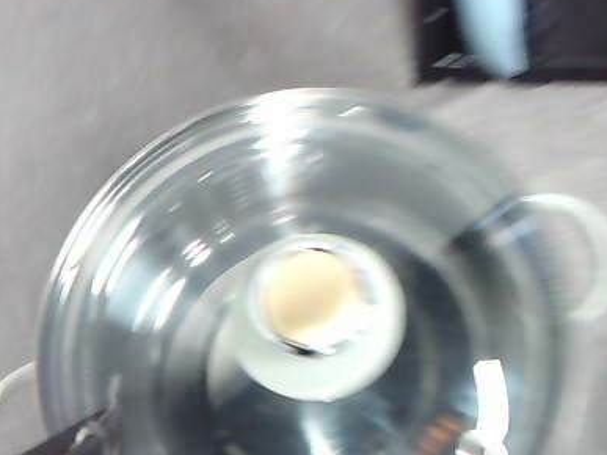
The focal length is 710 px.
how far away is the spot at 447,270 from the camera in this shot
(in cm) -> 41.8
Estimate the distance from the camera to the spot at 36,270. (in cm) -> 49.5
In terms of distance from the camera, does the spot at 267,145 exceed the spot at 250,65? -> no
